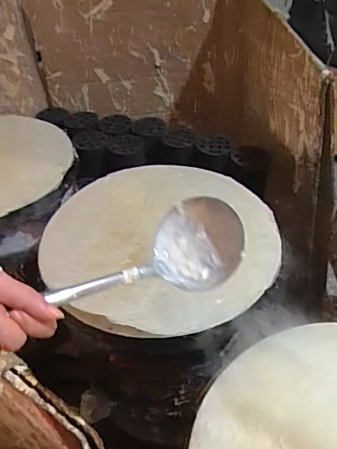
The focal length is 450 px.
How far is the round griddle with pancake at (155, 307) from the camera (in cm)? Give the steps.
Edge pixels: (38, 251), (282, 251)
Actual size ≈ 39.7 cm
Size in pixels = 282 − 38 = 244 px
Depth = focal length × actual size ÷ size in pixels = 450 × 39.7 ÷ 244 = 73.2 cm
